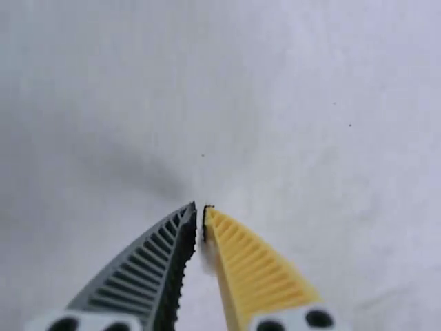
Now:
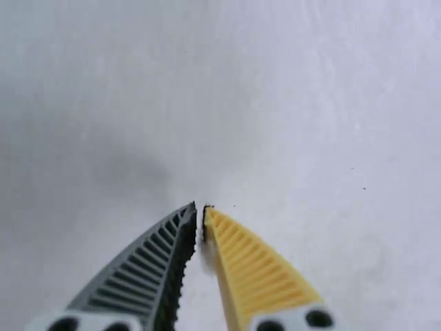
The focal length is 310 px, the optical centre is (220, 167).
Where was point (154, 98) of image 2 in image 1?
[101, 47]
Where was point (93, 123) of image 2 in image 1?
[38, 81]
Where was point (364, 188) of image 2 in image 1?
[347, 128]
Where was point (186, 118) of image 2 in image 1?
[140, 67]
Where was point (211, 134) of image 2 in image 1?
[171, 82]
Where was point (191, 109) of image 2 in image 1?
[145, 55]
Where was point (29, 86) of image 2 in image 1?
out of view
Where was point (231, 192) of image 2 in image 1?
[199, 145]
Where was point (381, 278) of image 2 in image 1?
[372, 223]
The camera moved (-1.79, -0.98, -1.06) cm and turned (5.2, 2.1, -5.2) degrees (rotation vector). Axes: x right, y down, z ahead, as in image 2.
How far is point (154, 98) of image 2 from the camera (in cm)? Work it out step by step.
In image 1: (101, 47)
Lens distortion: small
Without the rotation = (101, 47) rotated by (-5.2, -2.1, 5.2) degrees = (102, 66)
Disparity in x = 102 - 154 = -52 px
Pixels from centre = 102 - 220 = -118 px
Depth = (focal length * move right - pixels from centre * move ahead) / disparity = (310 * (-1.79) - (-118) * (-1.06)) / (-52) = (-554.9 - 125.08) / (-52) = -679.98 / (-52) = 13.1 cm
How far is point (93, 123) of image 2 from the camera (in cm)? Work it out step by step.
In image 1: (38, 81)
Lens distortion: small
Without the rotation = (38, 81) rotated by (-5.2, -2.1, 5.2) degrees = (34, 93)
Disparity in x = 34 - 93 = -59 px
Pixels from centre = 34 - 220 = -186 px
Depth = (focal length * move right - pixels from centre * move ahead) / disparity = (310 * (-1.79) - (-186) * (-1.06)) / (-59) = (-554.9 - 197.16) / (-59) = -752.06 / (-59) = 12.7 cm
